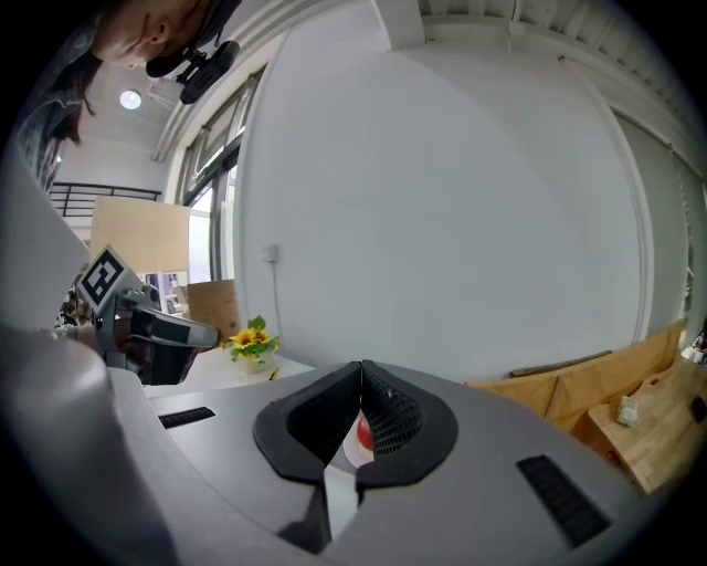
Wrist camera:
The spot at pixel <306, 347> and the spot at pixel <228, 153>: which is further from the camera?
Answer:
The spot at pixel <228, 153> is farther.
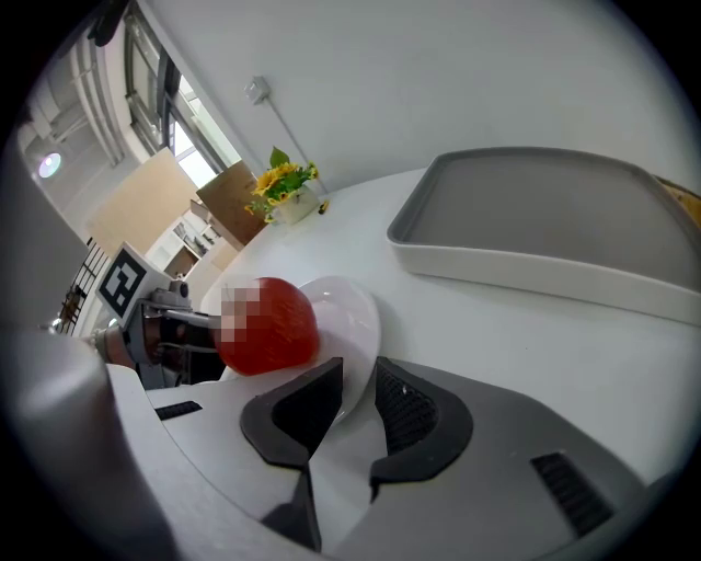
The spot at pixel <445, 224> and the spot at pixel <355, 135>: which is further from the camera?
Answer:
The spot at pixel <355, 135> is farther.
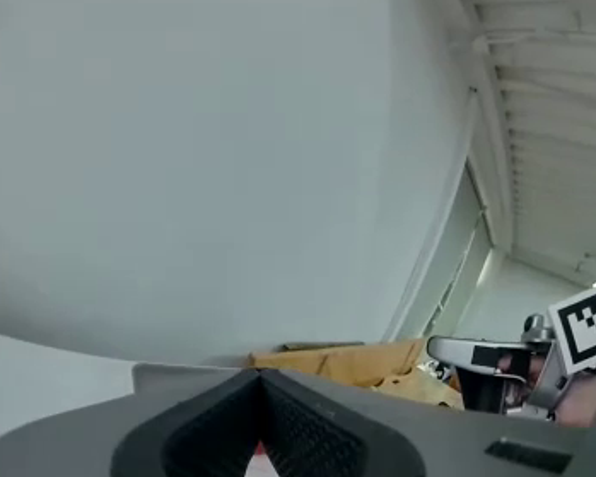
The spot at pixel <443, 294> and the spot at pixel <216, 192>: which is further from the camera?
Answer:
The spot at pixel <443, 294> is farther.
